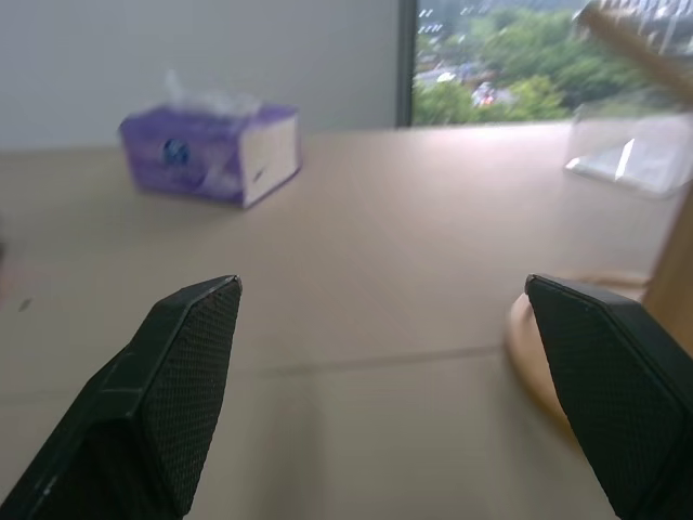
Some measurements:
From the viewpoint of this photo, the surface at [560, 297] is 8.6 cm away.
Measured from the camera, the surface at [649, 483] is 6.2 cm away.
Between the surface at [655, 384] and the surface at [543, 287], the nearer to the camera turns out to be the surface at [655, 384].
